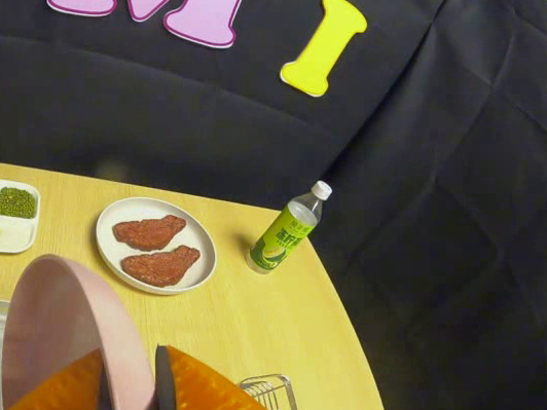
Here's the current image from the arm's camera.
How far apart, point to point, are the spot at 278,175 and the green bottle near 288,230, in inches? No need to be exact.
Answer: 17 in.
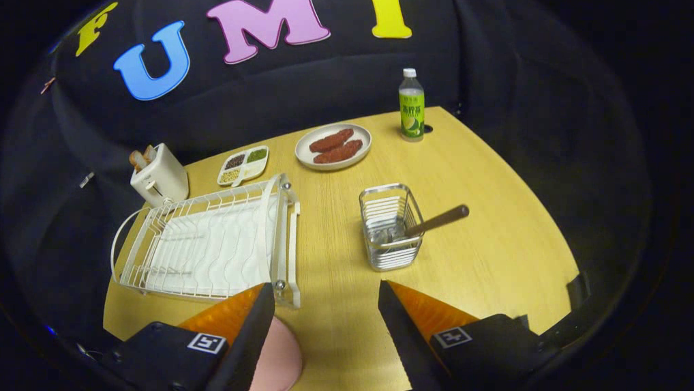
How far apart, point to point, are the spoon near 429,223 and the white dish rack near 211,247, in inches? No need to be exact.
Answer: 16 in.
